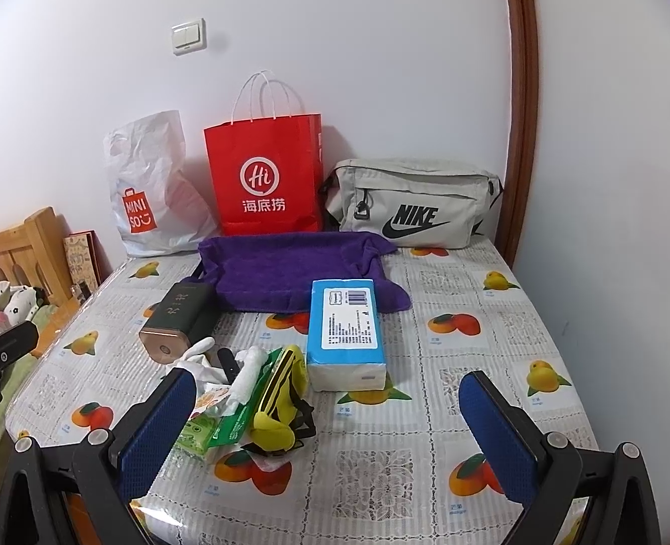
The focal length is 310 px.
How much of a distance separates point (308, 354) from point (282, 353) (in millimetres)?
40

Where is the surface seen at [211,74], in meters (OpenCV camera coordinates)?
(-0.295, -0.481, 0.596)

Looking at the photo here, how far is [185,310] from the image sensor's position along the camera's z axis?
39.6 cm

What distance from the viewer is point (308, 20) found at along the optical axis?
1.759 ft

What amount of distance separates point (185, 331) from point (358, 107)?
59.6cm

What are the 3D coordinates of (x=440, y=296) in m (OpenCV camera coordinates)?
(0.182, 0.041, 0.512)

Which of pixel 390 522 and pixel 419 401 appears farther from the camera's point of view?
pixel 419 401

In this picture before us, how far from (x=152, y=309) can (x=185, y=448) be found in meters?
0.32

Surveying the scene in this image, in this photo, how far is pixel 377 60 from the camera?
587mm

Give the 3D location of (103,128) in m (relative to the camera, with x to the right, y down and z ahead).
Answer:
(-0.665, -0.426, 0.639)

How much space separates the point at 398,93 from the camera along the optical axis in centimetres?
62.8

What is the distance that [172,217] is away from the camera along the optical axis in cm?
59.2

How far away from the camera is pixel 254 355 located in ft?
1.01

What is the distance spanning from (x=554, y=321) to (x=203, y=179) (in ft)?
3.05

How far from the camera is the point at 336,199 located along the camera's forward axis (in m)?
0.66

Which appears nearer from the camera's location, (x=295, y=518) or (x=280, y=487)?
(x=295, y=518)

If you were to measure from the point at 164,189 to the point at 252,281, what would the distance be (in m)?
0.27

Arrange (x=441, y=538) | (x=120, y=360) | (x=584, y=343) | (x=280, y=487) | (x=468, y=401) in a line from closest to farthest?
(x=468, y=401) < (x=441, y=538) < (x=280, y=487) < (x=120, y=360) < (x=584, y=343)

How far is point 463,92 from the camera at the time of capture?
2.009ft

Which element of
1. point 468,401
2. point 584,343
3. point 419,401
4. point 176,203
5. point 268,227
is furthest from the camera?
point 268,227

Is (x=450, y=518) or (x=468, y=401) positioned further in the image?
(x=450, y=518)

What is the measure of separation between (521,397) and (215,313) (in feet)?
1.51

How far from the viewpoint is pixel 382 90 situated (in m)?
0.63
